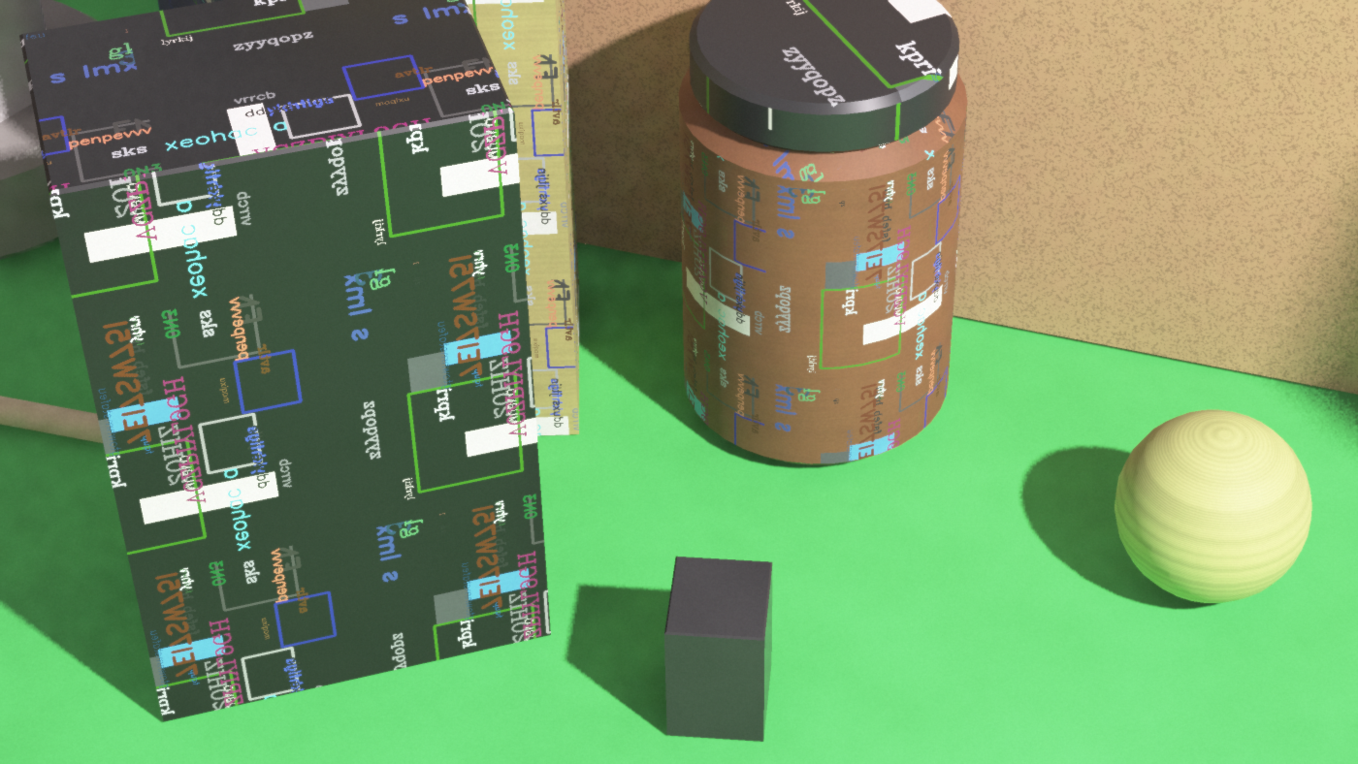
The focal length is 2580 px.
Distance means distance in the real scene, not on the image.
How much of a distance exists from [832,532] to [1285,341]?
14.3cm

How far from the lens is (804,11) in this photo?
66.1 centimetres

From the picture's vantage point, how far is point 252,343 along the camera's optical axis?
0.57 m

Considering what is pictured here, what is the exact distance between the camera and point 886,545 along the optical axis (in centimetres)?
68.4

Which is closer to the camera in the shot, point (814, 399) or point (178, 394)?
point (178, 394)

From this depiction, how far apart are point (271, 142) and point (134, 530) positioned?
10.7 cm

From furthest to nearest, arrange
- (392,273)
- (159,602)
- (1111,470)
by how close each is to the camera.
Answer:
(1111,470) > (159,602) > (392,273)

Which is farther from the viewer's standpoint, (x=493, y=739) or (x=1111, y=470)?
(x=1111, y=470)

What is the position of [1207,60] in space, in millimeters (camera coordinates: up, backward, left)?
(84, -673, -138)

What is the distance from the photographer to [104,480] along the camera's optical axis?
0.71m

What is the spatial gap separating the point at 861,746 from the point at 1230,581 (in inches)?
3.97

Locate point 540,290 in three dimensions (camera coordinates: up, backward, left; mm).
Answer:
(24, -685, 37)

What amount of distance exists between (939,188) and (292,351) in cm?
17.7

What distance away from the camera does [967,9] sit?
0.69 meters

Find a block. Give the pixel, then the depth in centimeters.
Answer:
[719,648], 61.1 centimeters

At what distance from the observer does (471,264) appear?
1.893ft

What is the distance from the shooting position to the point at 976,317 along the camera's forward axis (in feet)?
2.47

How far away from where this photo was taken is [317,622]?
2.077 feet

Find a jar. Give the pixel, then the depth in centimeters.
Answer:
[820,222], 64.7 centimeters
